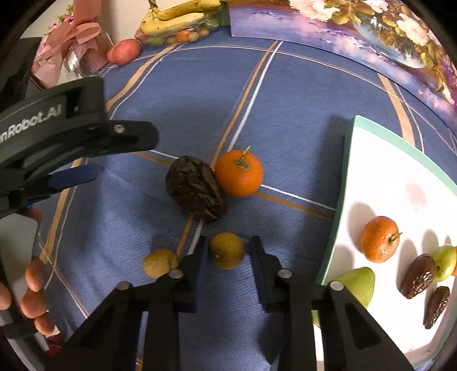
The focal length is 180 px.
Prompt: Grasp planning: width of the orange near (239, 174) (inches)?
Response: 1.3

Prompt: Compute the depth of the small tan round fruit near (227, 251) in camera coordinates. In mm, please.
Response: 109

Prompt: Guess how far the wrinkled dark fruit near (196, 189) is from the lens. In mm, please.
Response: 117

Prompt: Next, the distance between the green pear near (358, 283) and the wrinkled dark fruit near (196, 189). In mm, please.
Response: 125

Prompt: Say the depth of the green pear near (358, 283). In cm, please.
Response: 7.6

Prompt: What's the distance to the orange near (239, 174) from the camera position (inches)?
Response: 4.5

